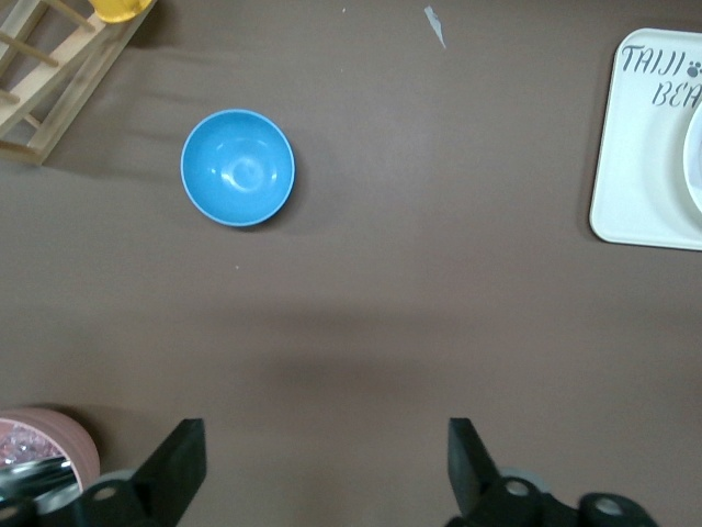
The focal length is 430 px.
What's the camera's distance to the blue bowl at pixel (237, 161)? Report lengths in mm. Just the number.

530

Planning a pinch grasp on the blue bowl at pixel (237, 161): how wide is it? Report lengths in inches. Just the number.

5.2

